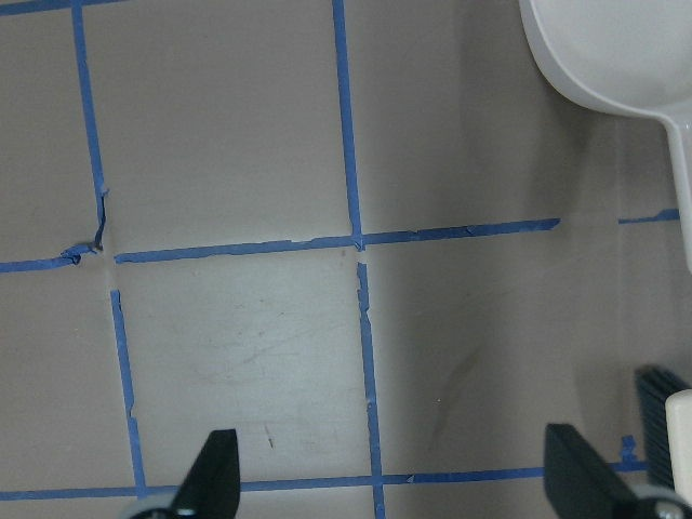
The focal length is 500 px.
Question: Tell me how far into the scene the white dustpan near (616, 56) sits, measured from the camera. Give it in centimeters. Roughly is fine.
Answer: 43 cm.

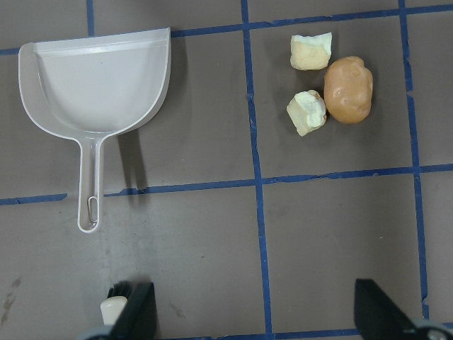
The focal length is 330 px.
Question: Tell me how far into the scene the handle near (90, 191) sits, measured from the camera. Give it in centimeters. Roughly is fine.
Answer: 45 cm.

